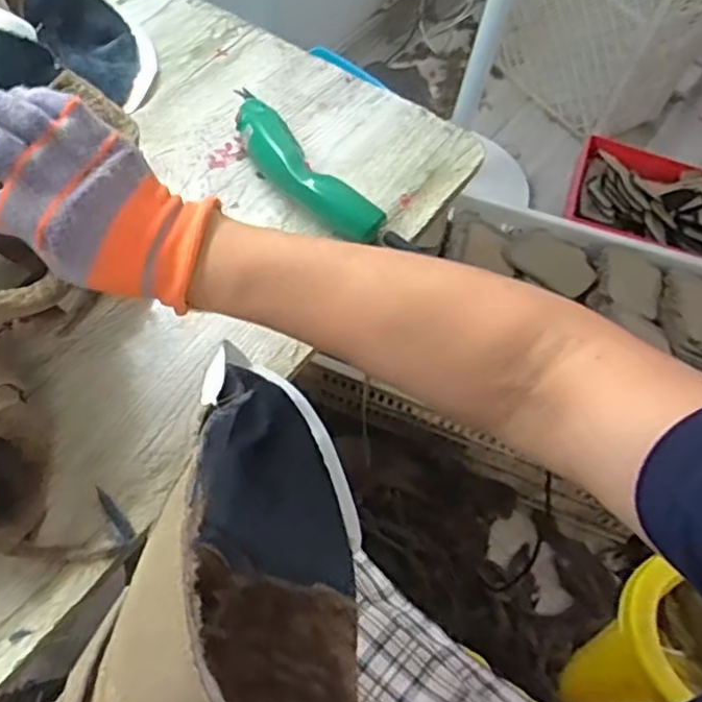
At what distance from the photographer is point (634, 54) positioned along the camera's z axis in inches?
53.54

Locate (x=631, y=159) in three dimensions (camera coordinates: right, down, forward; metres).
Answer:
(0.502, -0.359, 1.286)

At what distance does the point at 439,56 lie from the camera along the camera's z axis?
169.5 centimetres

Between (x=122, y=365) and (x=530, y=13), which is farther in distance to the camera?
(x=530, y=13)

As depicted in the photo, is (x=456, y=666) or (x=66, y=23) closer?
(x=456, y=666)

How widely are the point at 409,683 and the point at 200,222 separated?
35.0 centimetres

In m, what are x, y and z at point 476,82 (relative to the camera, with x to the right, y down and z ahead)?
(0.215, -0.479, 1.185)

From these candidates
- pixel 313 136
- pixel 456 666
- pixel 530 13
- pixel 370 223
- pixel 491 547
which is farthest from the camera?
pixel 530 13

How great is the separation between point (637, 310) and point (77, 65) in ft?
2.82

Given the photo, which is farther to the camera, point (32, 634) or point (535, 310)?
point (32, 634)

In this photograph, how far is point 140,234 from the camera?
35.9 centimetres

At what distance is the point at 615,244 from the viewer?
3.800 feet

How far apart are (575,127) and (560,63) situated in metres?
0.15

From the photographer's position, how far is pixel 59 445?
0.50 meters

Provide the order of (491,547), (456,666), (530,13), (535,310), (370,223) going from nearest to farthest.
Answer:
(535,310) → (456,666) → (370,223) → (491,547) → (530,13)

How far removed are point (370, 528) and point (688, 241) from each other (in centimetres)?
68.9

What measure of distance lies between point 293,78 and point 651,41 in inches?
35.10

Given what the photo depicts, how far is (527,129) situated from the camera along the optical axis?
1581 mm

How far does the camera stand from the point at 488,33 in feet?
3.69

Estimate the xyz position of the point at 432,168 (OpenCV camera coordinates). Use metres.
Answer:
(0.082, -0.195, 0.707)

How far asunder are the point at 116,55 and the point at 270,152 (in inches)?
9.96

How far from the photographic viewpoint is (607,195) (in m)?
1.16

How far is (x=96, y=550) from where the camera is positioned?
0.47m
